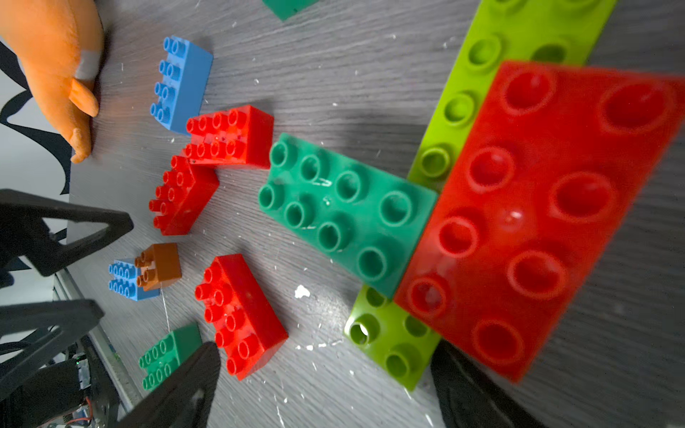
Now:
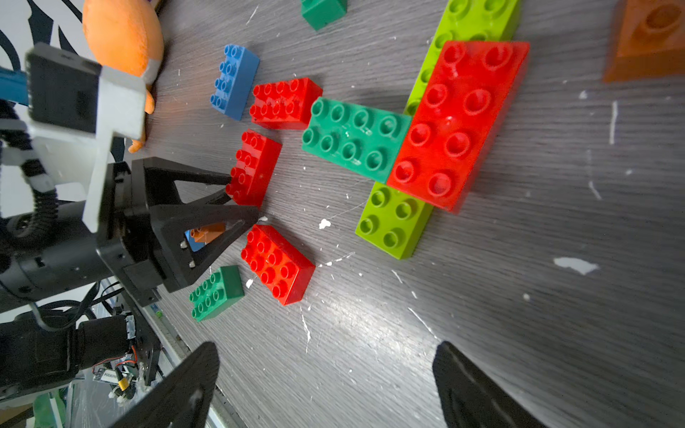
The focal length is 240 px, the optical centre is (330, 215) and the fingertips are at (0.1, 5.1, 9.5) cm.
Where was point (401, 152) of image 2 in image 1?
[421, 256]
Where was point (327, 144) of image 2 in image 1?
[296, 213]
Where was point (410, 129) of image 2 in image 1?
[435, 217]
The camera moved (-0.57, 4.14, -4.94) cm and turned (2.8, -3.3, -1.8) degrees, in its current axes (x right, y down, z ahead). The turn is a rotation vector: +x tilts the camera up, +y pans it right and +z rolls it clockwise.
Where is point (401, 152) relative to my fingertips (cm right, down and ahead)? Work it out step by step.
Match in image 1: (421, 256)
Lens distortion: small
With the camera's turn undone = (421, 256) rotated by (-2.8, 3.3, 1.8) degrees = (437, 272)
Shift in y = 272 - 152 = 120 px
Pixels from centre = 272 - 215 = 57 px
Depth = (focal length * move down - pixels from centre * move ahead) / shift = (240 * 4.14 - 57 * (-4.94)) / 120 = (993.6 - (-281.58)) / 120 = 1275.18 / 120 = 10.6 cm
Right of the camera ≈ 3.2 cm
Down from the camera ≈ -2.6 cm
From the fingertips = (right, down, depth) - fingertips = (3.2, -2.6, 10.6) - (0.1, 5.1, 9.5) = (3.1, -7.7, 1.1) cm
Would the fingertips close on that exact spot? no
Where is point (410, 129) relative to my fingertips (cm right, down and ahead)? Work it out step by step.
Match in image 1: (435, 217)
Lens distortion: small
With the camera's turn undone = (435, 217) rotated by (-2.8, 3.3, 1.8) degrees = (452, 233)
Shift in y = 233 - 129 = 104 px
Pixels from centre = 233 - 215 = 18 px
Depth = (focal length * move down - pixels from centre * move ahead) / shift = (240 * 4.14 - 18 * (-4.94)) / 104 = (993.6 - (-88.92)) / 104 = 1082.52 / 104 = 10.4 cm
Right of the camera ≈ 3.5 cm
Down from the camera ≈ -3.5 cm
From the fingertips = (right, down, depth) - fingertips = (3.5, -3.5, 10.4) - (0.1, 5.1, 9.5) = (3.4, -8.6, 0.9) cm
Would the fingertips close on that exact spot? no
